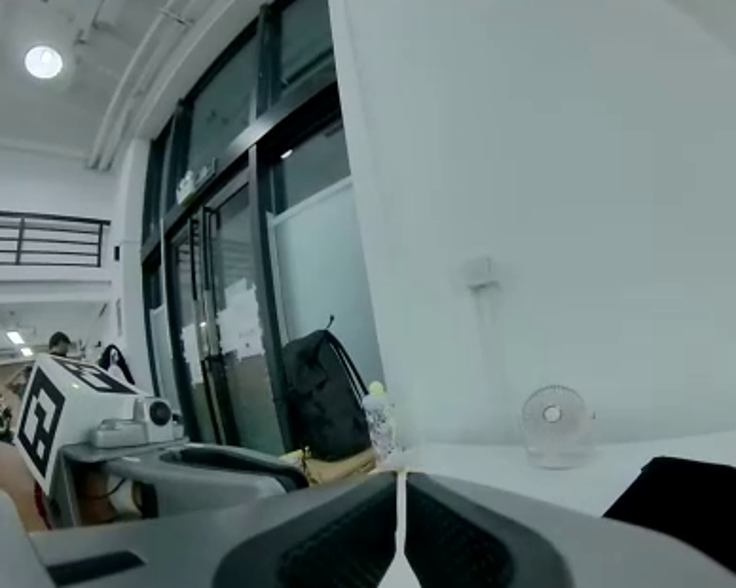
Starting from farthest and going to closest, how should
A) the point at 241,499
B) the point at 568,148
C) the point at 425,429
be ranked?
1. the point at 425,429
2. the point at 568,148
3. the point at 241,499

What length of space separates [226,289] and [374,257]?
1669 mm

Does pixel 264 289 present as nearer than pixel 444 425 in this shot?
No

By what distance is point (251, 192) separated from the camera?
1.934 meters

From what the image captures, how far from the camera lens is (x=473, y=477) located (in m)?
0.539

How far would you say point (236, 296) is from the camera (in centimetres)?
210.5

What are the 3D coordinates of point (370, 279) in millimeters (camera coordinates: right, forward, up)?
(9, 987, 49)

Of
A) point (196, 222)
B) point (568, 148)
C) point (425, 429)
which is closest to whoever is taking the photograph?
point (568, 148)

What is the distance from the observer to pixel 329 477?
2.282ft

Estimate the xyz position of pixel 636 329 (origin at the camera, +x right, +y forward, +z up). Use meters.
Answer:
(0.672, 0.537, -0.067)

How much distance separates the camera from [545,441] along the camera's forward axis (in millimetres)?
469

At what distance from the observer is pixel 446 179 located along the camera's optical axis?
0.879 meters

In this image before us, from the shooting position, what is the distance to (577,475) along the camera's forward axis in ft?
1.357

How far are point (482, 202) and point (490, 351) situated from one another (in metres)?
0.448

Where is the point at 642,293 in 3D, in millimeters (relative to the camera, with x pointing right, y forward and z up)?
(685, 538, 27)

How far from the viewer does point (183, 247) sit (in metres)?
2.763

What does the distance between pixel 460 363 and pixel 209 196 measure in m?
2.565

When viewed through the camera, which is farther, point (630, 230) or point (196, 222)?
point (196, 222)

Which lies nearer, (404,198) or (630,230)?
(630,230)

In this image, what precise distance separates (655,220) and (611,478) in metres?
0.648

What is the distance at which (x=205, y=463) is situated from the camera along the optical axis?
0.159 m

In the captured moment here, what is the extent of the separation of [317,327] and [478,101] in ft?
4.250

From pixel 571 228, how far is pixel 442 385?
1.951ft
